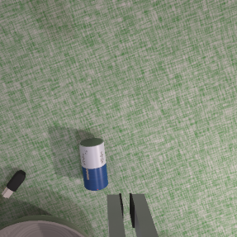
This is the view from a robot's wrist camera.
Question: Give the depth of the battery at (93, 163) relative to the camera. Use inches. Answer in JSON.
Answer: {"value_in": 12.6}

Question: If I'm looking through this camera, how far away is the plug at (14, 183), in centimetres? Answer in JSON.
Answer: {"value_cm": 33.3}

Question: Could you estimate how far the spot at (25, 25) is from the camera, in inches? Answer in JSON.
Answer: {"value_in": 11.7}

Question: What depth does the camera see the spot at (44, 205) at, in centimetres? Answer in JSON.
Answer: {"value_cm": 36.3}

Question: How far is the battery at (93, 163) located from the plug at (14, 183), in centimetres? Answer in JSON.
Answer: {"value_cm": 11.4}

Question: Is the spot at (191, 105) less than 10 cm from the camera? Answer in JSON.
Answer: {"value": false}

